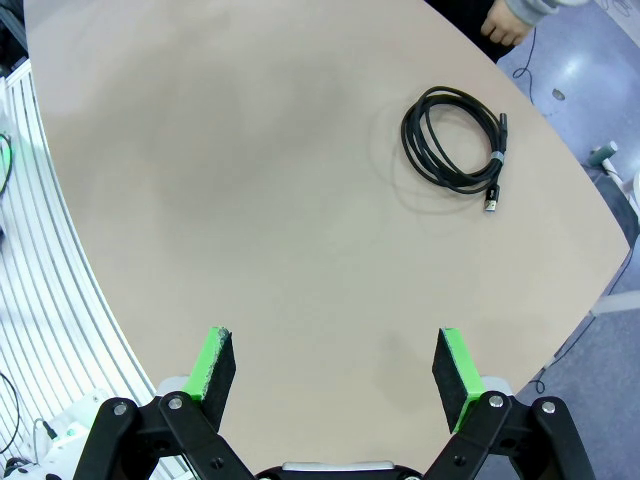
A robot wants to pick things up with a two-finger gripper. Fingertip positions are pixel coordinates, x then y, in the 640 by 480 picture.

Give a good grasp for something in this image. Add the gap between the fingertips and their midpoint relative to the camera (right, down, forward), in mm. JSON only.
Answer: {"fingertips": [[396, 159], [446, 143]], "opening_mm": 69, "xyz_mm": [116, -110, 393]}

